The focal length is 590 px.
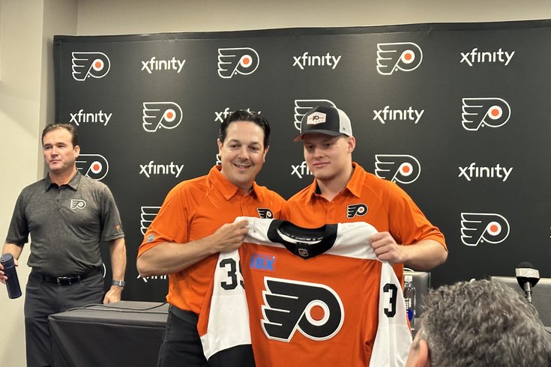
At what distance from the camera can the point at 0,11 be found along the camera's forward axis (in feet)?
16.7

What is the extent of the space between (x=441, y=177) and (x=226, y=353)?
111 inches

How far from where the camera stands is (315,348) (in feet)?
7.18

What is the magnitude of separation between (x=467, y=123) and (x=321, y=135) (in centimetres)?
252

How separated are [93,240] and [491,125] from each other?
9.82 feet

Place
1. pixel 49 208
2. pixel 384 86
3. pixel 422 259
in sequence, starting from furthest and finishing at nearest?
pixel 384 86 > pixel 49 208 > pixel 422 259

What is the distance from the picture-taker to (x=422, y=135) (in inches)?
180

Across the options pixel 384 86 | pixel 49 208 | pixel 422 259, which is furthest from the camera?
pixel 384 86

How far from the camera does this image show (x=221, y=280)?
225 centimetres

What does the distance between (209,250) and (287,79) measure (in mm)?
2820

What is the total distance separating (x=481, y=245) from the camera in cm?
448

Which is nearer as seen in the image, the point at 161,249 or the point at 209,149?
the point at 161,249

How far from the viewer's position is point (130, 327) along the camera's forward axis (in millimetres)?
2980

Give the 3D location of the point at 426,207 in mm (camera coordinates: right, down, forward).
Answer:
(1159, 181, 4551)

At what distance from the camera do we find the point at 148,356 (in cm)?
296

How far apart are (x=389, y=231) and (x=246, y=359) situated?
0.73 m

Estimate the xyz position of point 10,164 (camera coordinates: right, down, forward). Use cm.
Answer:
(-224, -16, 502)

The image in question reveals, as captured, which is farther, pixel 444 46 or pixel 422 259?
pixel 444 46

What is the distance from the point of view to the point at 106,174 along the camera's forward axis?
199 inches

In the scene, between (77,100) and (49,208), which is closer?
(49,208)

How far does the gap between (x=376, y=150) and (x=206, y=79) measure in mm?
1527

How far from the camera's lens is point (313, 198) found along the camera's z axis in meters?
2.41

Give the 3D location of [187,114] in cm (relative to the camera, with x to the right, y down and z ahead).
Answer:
(-73, -58, 496)
